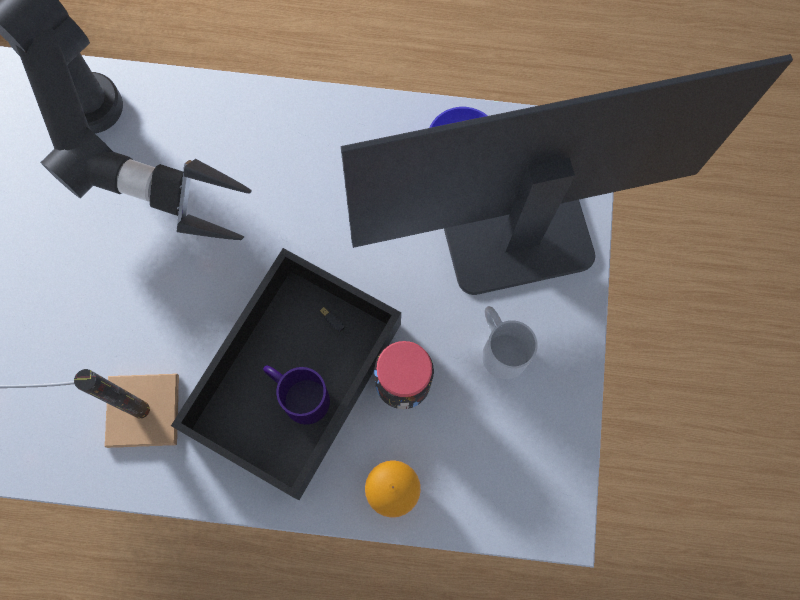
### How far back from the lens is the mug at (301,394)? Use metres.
1.30

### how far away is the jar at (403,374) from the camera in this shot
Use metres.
1.20

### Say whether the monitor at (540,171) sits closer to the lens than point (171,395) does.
Yep.

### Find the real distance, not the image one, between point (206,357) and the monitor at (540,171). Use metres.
0.57

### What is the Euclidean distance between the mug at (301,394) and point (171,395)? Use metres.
0.19

